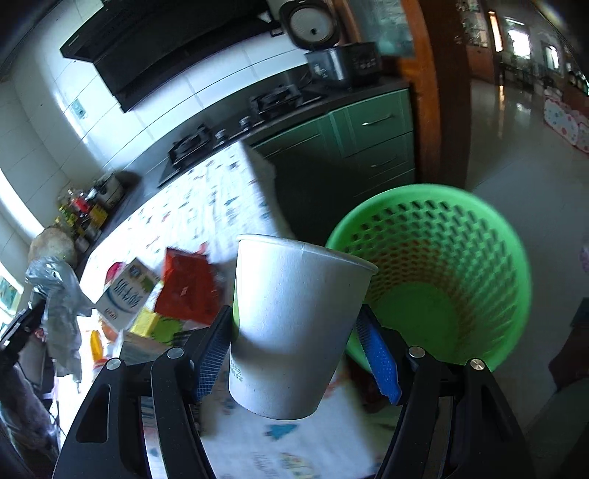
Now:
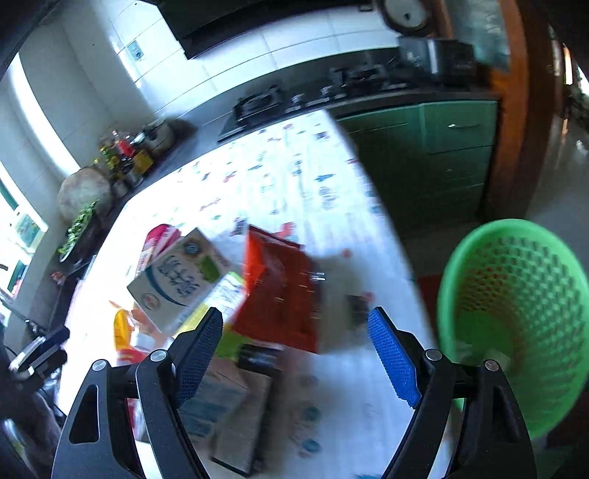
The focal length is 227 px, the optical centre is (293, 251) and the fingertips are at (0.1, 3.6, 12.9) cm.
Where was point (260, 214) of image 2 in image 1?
[185, 241]
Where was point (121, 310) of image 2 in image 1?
[93, 331]
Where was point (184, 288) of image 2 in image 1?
[132, 301]
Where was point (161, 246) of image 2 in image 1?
[116, 277]
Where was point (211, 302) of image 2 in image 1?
[148, 305]
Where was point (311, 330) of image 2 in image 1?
[213, 311]
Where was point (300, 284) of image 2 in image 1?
[200, 278]
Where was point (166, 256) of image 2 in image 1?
[118, 280]
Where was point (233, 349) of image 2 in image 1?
[168, 337]
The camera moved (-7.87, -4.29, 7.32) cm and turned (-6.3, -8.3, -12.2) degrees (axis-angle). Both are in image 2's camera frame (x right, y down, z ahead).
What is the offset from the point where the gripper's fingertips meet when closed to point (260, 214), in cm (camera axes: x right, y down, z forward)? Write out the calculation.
Match in image 1: (185, 241)
Lens distortion: too large to triangulate
Depth ≈ 33.0 cm
Right of the camera = (x - centre x) · depth / focal length = (260 - 293) · 33.0 / 227 = -4.8 cm
Down from the camera = (y - centre y) · depth / focal length = (214 - 251) · 33.0 / 227 = -5.4 cm
Offset = (right, down, depth) - fingertips = (-4.8, -5.4, 33.0) - (0.1, 3.6, 12.9) = (-4.9, -9.0, 20.1) cm
If I closed now, would that point be between the fingertips? no
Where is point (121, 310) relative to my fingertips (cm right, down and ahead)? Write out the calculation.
Match in image 1: (93, 331)
Lens distortion: significant, but it mostly cancels in the depth
Without the rotation = (93, 331) rotated by (6.3, 8.3, 12.2) degrees = (140, 262)
Parallax in y = 262 - 310 = -48 px
Pixels from centre = 262 - 251 = 11 px
Depth = (focal length · move down - pixels from centre · move ahead) / parallax = (227 · (-4.29) - 11 · 7.32) / (-48) = (-973.83 - 80.52) / (-48) = -1054.35 / (-48) = 22.0 cm
Right of the camera ≈ -21.9 cm
Down from the camera ≈ 7.5 cm
Offset = (right, down, depth) - fingertips = (-21.9, 7.5, 22.0) - (0.1, 3.6, 12.9) = (-22.0, 3.9, 9.1) cm
If I closed now, would that point be between the fingertips? no
